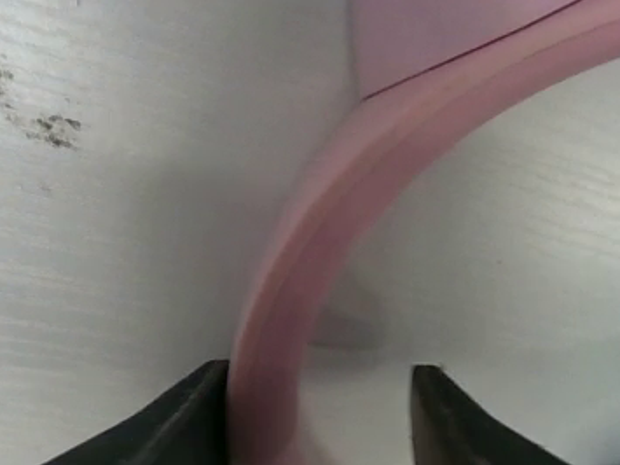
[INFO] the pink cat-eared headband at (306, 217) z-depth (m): 0.12
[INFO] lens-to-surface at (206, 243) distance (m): 0.14
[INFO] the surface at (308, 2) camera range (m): 0.12
